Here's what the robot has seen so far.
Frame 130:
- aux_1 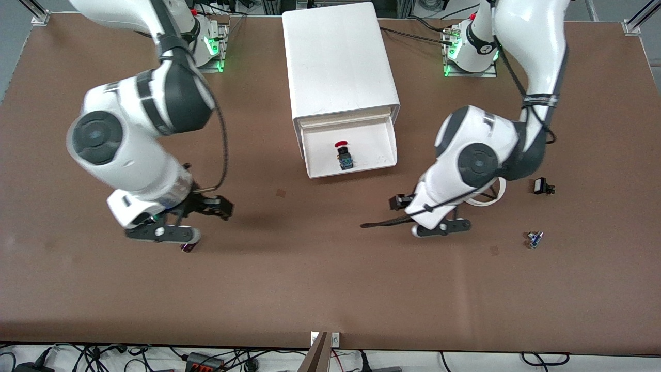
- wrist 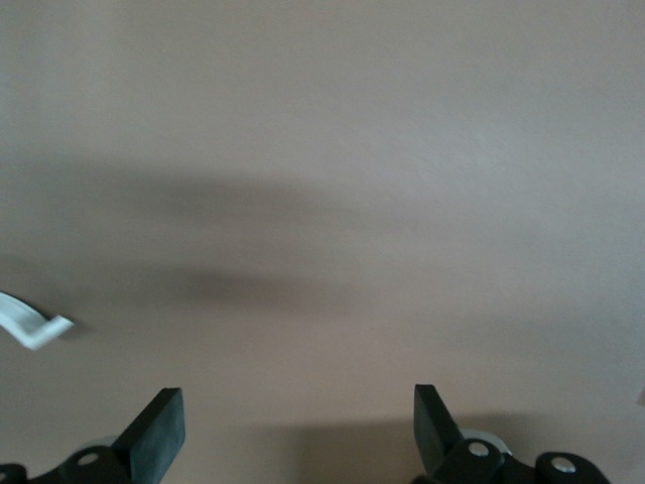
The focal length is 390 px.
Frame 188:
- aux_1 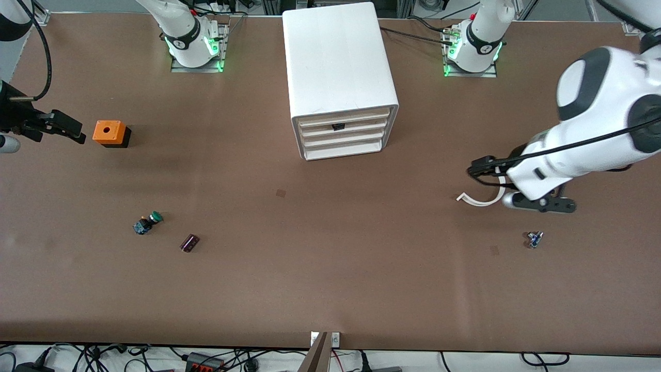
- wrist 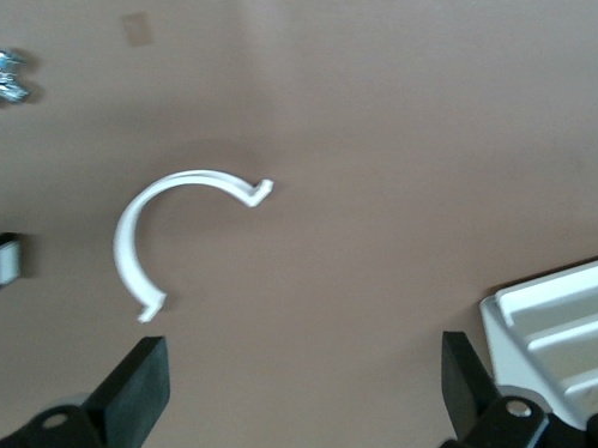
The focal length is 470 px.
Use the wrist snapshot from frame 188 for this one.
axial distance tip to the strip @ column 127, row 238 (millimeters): 307
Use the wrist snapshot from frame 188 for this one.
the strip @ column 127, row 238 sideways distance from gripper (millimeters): left: 205
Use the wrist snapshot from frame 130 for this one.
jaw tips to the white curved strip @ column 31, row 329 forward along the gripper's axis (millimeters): 158
